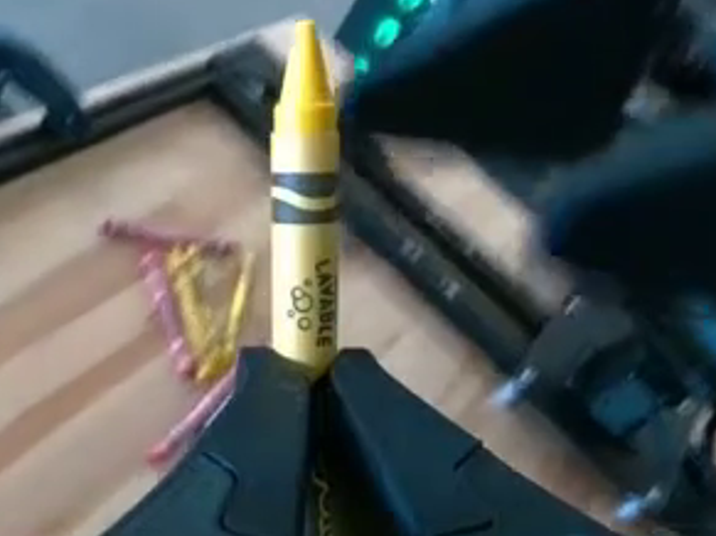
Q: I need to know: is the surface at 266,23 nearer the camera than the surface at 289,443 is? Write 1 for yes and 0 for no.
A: 0
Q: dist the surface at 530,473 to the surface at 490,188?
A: 282 millimeters
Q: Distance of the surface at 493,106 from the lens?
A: 145 millimeters
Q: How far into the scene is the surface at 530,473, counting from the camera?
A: 537 millimeters
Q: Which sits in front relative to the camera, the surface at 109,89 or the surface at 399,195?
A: The surface at 109,89
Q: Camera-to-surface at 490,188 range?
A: 732 millimeters
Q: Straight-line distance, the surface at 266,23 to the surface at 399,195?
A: 1985 millimeters
